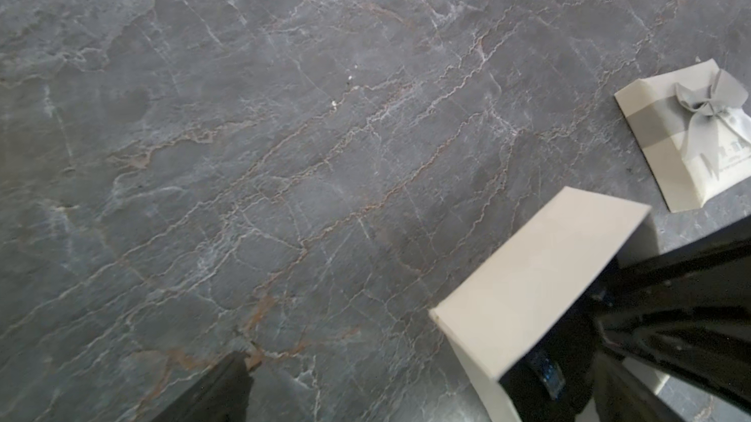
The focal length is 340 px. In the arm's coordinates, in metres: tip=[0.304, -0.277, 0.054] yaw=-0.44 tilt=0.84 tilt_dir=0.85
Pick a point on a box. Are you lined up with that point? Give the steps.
Box: pixel (531, 280)
Where the gripper would land, going straight down: (386, 348)
Gap right in the image ~ 0.033 m
Gap up in the image ~ 0.022 m
Image right, in the arm's axes = (cos(yaw), sin(yaw)) = (cos(-0.44), sin(-0.44)) = (0.905, -0.426)
Image up, in the arm's axes = (-sin(yaw), cos(yaw)) = (0.426, 0.905)
Move = gap right * image right + gap up * image up = 0.033 * (0.905, -0.426) + 0.022 * (0.426, 0.905) = (0.039, 0.006) m
Goal = tip + move = (0.304, -0.277) + (0.039, 0.006) = (0.343, -0.271) m
Distance to move = sqrt(0.039**2 + 0.006**2) = 0.039 m
Lined up (within 0.02 m)? 0.039 >= 0.02, so no
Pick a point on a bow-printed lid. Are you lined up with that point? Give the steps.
Bow-printed lid: pixel (695, 135)
Where the gripper would land, going straight down: (386, 348)
Gap right in the image ~ 0.165 m
Gap up in the image ~ 0.098 m
Image right, in the arm's axes = (cos(yaw), sin(yaw)) = (cos(-0.44), sin(-0.44)) = (0.905, -0.426)
Image up, in the arm's axes = (-sin(yaw), cos(yaw)) = (0.426, 0.905)
Move = gap right * image right + gap up * image up = 0.165 * (0.905, -0.426) + 0.098 * (0.426, 0.905) = (0.191, 0.018) m
Goal = tip + move = (0.304, -0.277) + (0.191, 0.018) = (0.495, -0.259) m
Distance to move = sqrt(0.191**2 + 0.018**2) = 0.192 m
Lined up (within 0.02 m)? 0.192 >= 0.02, so no
